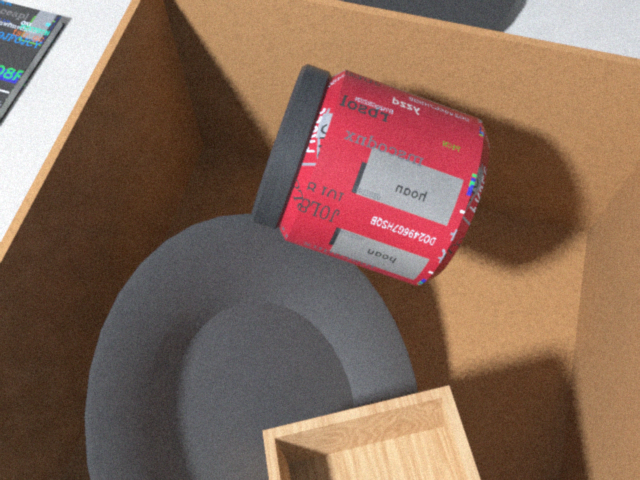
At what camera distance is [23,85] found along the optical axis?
0.565m

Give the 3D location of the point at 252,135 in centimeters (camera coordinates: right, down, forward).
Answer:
(-4.9, -7.5, 50.2)

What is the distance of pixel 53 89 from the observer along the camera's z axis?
0.564 metres

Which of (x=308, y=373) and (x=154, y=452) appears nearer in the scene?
(x=154, y=452)

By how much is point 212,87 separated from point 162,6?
7.2 centimetres

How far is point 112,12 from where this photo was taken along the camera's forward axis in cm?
60.2

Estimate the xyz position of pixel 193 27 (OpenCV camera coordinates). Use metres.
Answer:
(-0.076, -0.127, 0.417)

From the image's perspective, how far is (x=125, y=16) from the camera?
0.370 metres

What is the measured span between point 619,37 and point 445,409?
1.378ft

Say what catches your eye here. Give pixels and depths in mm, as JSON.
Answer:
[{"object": "jar", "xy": [373, 175], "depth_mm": 303}]

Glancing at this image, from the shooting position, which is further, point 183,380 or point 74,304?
point 74,304

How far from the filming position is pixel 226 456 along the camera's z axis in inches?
12.48

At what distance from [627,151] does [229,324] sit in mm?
254

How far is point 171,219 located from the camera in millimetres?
502

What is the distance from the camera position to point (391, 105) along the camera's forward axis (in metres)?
0.314

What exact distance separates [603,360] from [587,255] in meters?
0.110

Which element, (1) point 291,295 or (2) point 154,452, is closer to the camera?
(2) point 154,452

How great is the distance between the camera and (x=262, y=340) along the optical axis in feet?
1.148
